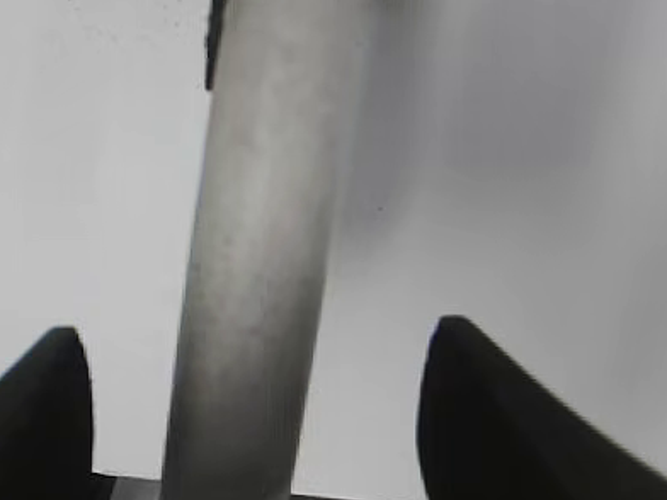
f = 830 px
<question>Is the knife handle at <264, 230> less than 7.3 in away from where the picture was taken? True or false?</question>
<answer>true</answer>
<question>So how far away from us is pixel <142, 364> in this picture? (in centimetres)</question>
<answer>It's roughly 28.2 cm from the lens.</answer>
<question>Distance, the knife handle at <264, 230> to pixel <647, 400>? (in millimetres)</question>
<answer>It's about 239 mm.</answer>
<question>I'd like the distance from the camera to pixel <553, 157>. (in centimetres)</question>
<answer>That's 25.7 cm.</answer>
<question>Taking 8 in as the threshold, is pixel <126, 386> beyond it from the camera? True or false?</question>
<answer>true</answer>
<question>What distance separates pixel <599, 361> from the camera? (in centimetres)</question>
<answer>It's about 29.4 cm away.</answer>
